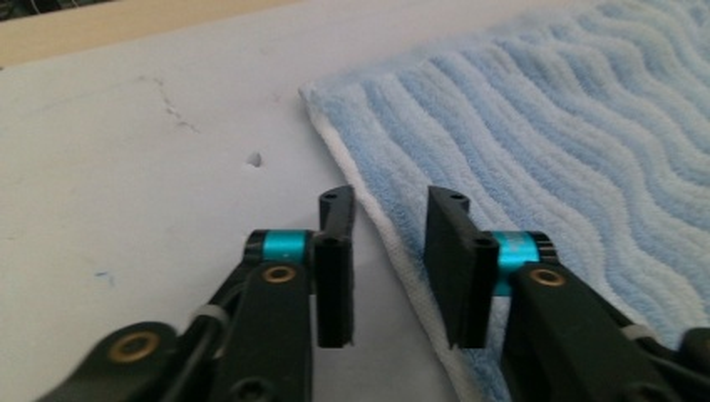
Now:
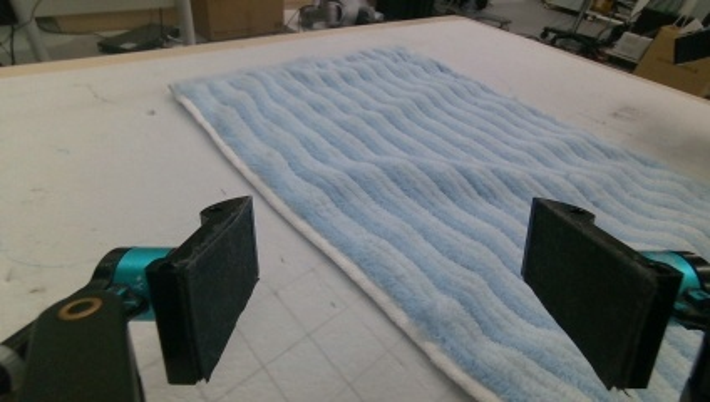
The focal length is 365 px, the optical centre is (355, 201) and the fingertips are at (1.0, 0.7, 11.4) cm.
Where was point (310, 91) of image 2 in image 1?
[557, 108]
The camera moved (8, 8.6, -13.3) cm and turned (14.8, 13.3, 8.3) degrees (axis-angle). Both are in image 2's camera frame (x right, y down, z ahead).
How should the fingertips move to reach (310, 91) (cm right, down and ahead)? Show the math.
Match in image 1: (557, 108)
Lens distortion: small
Corrected for the turn = (557, 108) rotated by (-14.8, -13.3, -8.3) degrees = (445, 189)
Parallax in x = 445 - 310 = 135 px
Pixels from centre = 445 - 355 = 90 px
Depth = (focal length * move right - pixels from centre * move ahead) / parallax = (365 * 8 - 90 * (-13.3)) / 135 = (2920 - (-1197)) / 135 = 4117 / 135 = 30.5 cm
Right of the camera = (x - centre x) * depth / focal length = (310 - 355) * 30.5 / 365 = -3.8 cm
Down from the camera = (y - centre y) * depth / focal length = (91 - 201) * 30.5 / 365 = -9.2 cm
From the fingertips = (right, down, depth) - fingertips = (-3.8, -9.2, 30.5) - (1.0, 0.7, 11.4) = (-4.8, -9.9, 19.1) cm
Would the fingertips close on that exact spot? no
